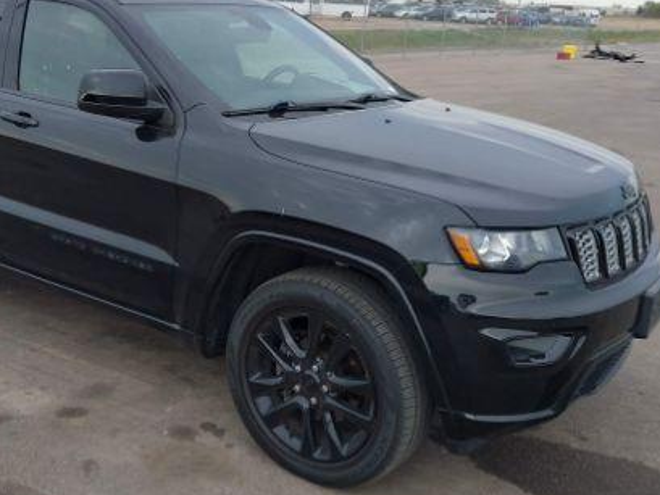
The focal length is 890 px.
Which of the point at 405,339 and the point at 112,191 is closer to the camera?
the point at 405,339

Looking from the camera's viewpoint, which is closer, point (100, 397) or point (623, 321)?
point (623, 321)

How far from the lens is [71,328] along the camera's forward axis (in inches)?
178

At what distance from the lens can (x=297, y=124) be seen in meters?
3.40

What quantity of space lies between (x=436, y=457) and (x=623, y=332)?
0.88 meters

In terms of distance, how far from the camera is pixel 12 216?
12.9ft

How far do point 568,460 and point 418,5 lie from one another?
238 feet

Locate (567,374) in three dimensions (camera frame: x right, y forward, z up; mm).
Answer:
(777, 3009, -417)

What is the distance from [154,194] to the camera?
343cm

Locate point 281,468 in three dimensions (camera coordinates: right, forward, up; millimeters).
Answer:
(-184, 3391, -831)

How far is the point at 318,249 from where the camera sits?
3.06 metres

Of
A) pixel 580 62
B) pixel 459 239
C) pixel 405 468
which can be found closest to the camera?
pixel 459 239

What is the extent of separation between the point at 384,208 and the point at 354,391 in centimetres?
66

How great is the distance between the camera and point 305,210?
304cm

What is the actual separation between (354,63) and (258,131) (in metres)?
1.39

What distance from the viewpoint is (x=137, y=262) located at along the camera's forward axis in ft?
11.6

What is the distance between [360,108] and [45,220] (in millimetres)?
1453

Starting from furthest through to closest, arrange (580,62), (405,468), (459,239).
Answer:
(580,62) → (405,468) → (459,239)

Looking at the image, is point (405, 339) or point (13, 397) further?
point (13, 397)

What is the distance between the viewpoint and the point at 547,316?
288cm

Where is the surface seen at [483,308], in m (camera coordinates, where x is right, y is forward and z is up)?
(0.48, 2.86, -0.19)

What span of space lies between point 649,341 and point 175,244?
2785 mm

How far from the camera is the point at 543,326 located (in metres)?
2.88
